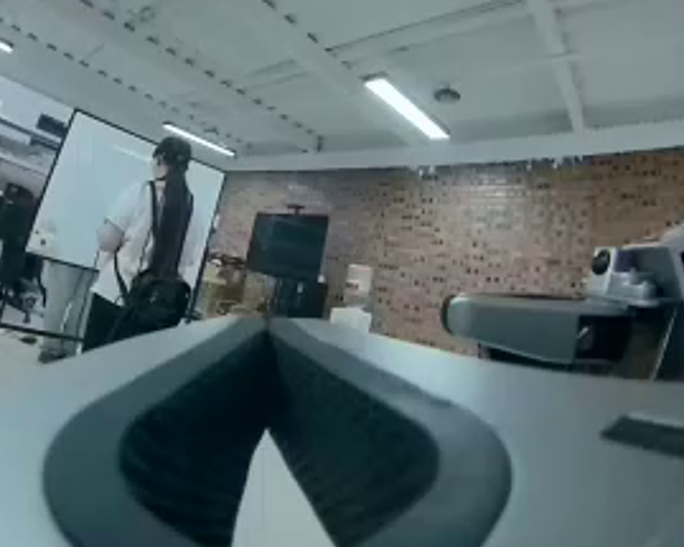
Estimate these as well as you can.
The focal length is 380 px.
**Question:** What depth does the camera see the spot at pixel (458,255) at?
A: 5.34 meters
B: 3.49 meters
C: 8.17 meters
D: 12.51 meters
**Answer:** A

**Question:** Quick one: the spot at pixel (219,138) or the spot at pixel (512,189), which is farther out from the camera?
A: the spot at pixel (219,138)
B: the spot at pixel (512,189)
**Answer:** A

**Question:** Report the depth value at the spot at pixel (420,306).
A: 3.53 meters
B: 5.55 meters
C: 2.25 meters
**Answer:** B

